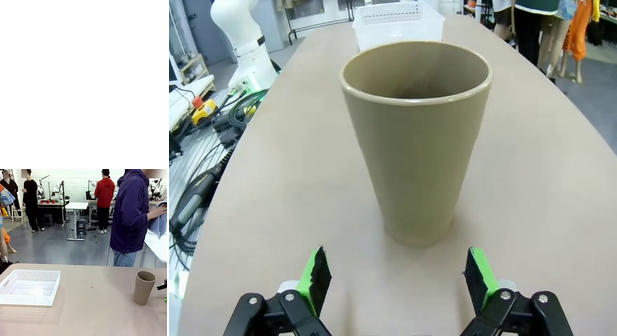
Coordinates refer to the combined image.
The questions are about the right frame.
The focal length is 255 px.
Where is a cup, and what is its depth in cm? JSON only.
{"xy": [418, 140], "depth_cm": 12.6}
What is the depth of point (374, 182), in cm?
18.0
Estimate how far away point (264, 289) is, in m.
0.207
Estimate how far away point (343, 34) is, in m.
0.689
